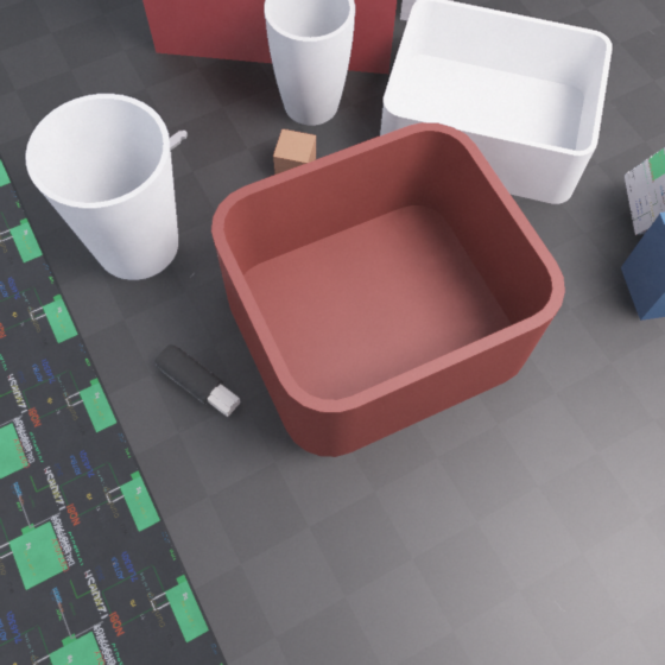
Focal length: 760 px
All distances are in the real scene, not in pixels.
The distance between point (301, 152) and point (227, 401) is 177 millimetres.
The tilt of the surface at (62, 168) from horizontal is 83°.
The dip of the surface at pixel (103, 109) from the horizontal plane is 83°.
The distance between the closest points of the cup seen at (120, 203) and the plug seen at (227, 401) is 54 millimetres.
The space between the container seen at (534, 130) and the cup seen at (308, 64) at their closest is 30 millimetres.
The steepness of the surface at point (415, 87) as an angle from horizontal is 0°.
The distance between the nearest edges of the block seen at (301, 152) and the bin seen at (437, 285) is 40 millimetres.
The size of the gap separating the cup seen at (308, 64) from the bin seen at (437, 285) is 75 millimetres.
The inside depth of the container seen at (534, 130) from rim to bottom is 49 millimetres.
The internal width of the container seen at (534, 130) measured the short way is 102 millimetres.
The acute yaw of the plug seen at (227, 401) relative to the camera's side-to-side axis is 37°.
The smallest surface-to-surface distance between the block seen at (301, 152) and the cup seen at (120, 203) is 74 millimetres.
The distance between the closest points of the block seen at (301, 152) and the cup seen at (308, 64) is 22 millimetres.
